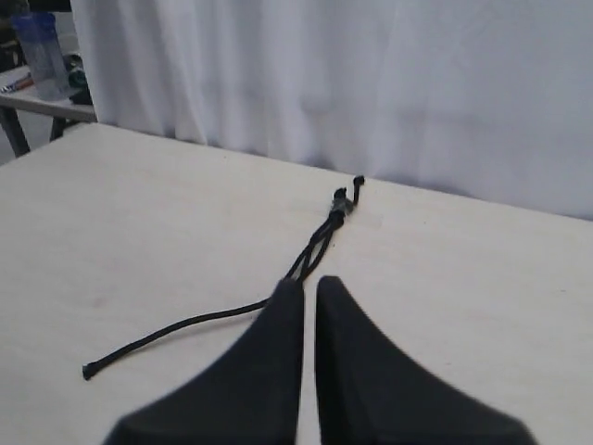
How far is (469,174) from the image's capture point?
68.6 cm

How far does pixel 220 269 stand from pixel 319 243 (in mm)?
133

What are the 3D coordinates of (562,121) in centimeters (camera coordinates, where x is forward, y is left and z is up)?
(59.4, -34.4, 10.7)

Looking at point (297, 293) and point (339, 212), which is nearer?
point (297, 293)

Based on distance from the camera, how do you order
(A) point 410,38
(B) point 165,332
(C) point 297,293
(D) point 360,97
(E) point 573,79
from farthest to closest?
(D) point 360,97, (A) point 410,38, (E) point 573,79, (B) point 165,332, (C) point 297,293

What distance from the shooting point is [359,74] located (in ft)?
2.22

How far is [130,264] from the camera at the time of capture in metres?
0.57

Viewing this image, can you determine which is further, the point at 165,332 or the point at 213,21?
the point at 213,21

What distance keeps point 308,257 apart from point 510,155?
0.33 m

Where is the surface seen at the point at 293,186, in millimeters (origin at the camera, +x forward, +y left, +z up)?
(733, 3, 29)

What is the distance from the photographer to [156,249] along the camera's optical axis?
1.948ft

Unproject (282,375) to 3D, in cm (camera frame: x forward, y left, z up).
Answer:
(7.0, 0.2, -2.6)

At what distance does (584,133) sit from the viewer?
1.934 ft

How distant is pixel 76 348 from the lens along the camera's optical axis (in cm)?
45.7

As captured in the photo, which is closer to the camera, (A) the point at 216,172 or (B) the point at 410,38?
(B) the point at 410,38

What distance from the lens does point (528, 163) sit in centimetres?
64.0

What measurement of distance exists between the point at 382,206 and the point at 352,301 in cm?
59.2

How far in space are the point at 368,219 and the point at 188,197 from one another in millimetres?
278

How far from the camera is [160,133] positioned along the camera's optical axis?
91.3cm

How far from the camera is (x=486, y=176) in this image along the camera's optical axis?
67.5 centimetres

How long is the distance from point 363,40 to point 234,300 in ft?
1.31

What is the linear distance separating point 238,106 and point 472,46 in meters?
0.39

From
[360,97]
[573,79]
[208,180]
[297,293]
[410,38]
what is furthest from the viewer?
[208,180]
